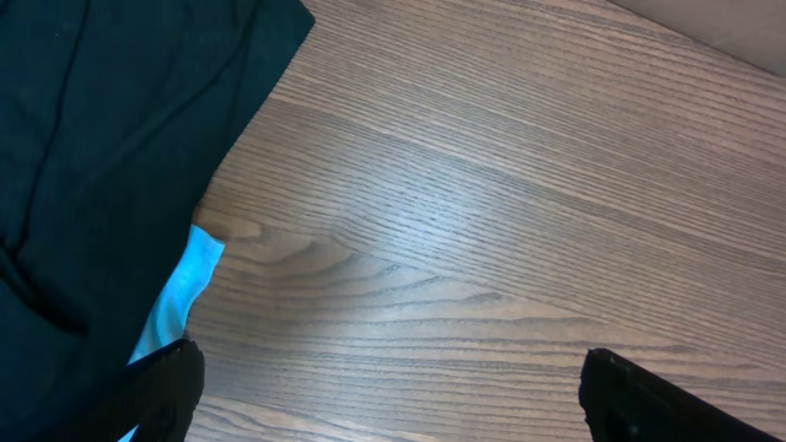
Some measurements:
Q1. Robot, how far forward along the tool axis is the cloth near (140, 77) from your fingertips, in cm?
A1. ~18.9 cm

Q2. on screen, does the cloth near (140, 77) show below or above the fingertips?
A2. above

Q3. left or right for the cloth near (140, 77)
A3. left

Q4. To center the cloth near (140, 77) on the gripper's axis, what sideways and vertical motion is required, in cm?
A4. left 15.8 cm, up 4.5 cm

